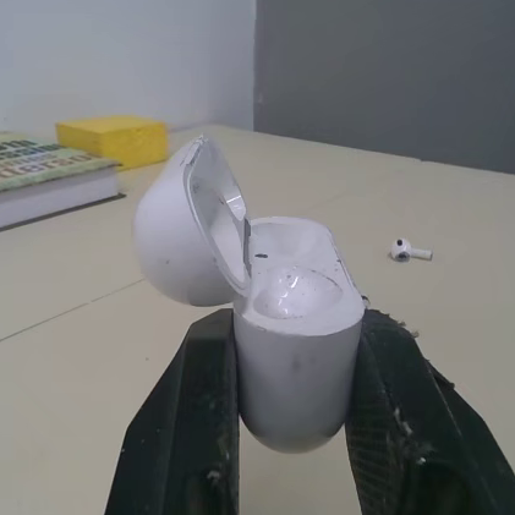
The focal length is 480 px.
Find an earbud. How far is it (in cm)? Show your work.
Pixel: (401, 252)
Endpoints: (390, 250), (428, 250)
Apparent size = 428 - 390 = 38 px
Physical size ≈ 3.0 cm
Depth = focal length · physical size / apparent size = 480 · 3.0 / 38 = 37.9 cm
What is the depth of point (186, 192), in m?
0.070
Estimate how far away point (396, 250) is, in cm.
36.4
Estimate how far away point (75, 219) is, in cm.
43.7
